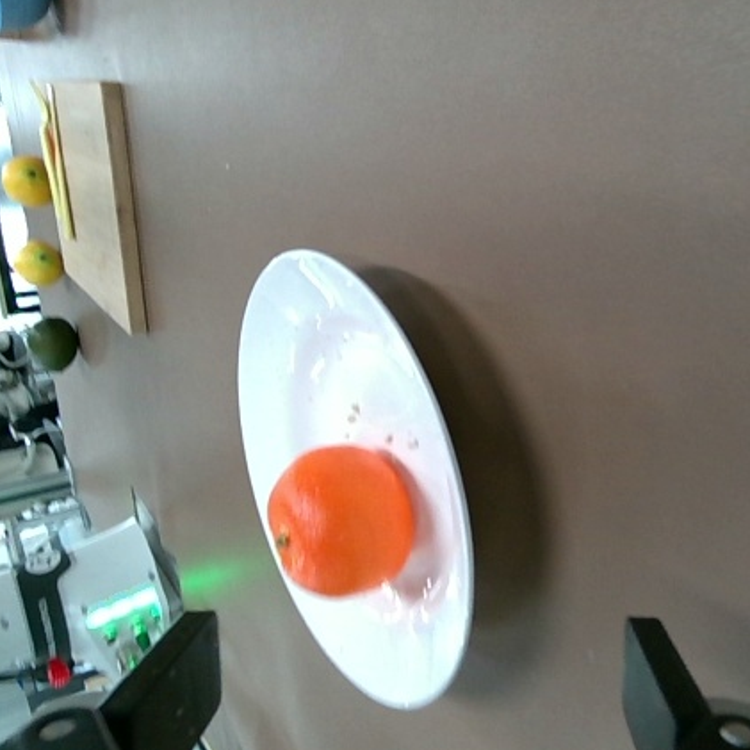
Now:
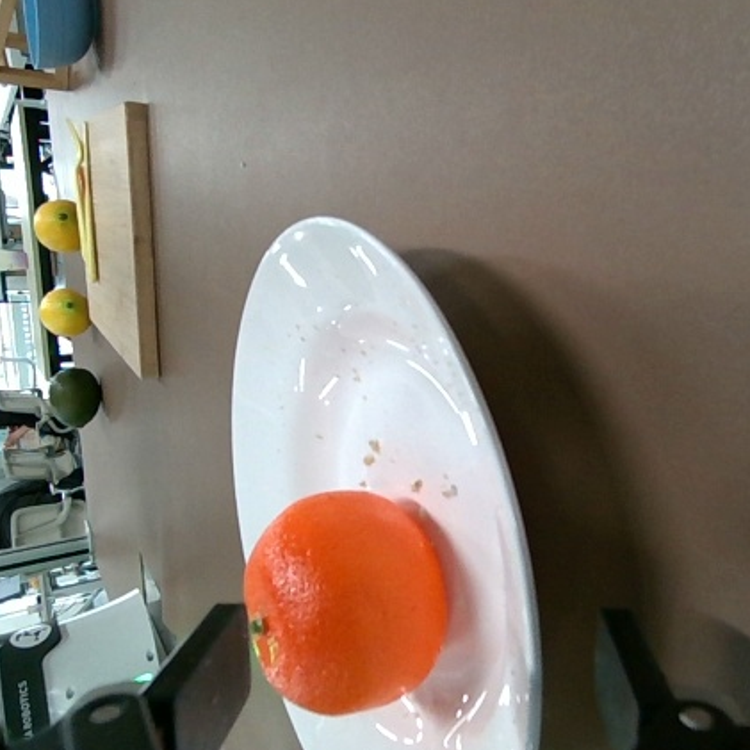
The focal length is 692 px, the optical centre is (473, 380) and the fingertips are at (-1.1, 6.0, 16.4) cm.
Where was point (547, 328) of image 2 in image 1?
[476, 337]
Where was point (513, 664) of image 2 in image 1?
[457, 562]
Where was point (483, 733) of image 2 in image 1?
[440, 608]
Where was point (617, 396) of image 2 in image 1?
[520, 385]
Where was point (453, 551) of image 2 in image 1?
[417, 486]
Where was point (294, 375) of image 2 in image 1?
[288, 354]
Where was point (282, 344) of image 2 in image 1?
[278, 331]
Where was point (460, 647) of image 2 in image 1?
[423, 551]
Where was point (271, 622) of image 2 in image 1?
[292, 537]
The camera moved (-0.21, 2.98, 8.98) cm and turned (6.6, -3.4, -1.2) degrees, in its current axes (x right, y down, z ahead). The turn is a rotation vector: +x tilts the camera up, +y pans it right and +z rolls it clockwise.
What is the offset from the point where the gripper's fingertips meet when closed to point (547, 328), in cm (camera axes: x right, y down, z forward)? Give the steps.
Match in image 1: (476, 337)
Lens distortion: small
Without the rotation = (476, 337) rotated by (-6.6, 3.4, 1.2) degrees = (517, 417)
Parallax in y = 417 − 328 = 89 px
Pixels from centre = 417 − 380 = 37 px
Depth = (focal length × move down − pixels from centre × move ahead) ÷ parallax = (692 × 2.98 − 37 × 8.98) ÷ 89 = (2062.16 − 332.26) ÷ 89 = 1729.9 ÷ 89 = 19.4 cm
Right of the camera = (x − centre x) × depth ÷ focal length = (547 − 473) × 19.4 ÷ 692 = 2.1 cm
Down from the camera = (y − centre y) × depth ÷ focal length = (328 − 380) × 19.4 ÷ 692 = -1.5 cm
Offset = (right, down, depth) − fingertips = (2.1, -1.5, 19.4) − (-1.1, 6.0, 16.4) = (3.2, -7.5, 3.0) cm
If I closed now, would that point be between the fingertips? no
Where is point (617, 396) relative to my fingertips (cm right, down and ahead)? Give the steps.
Match in image 1: (520, 385)
Lens distortion: small
Without the rotation = (520, 385) rotated by (-6.6, 3.4, 1.2) degrees = (561, 467)
Parallax in y = 467 − 396 = 71 px
Pixels from centre = 467 − 380 = 87 px
Depth = (focal length × move down − pixels from centre × move ahead) ÷ parallax = (692 × 2.98 − 87 × 8.98) ÷ 71 = (2062.16 − 781.26) ÷ 71 = 1280.9 ÷ 71 = 18.0 cm
Right of the camera = (x − centre x) × depth ÷ focal length = (617 − 473) × 18.0 ÷ 692 = 3.7 cm
Down from the camera = (y − centre y) × depth ÷ focal length = (396 − 380) × 18.0 ÷ 692 = 0.4 cm
Offset = (right, down, depth) − fingertips = (3.7, 0.4, 18.0) − (-1.1, 6.0, 16.4) = (4.8, -5.6, 1.6) cm
If I closed now, would that point be between the fingertips? no
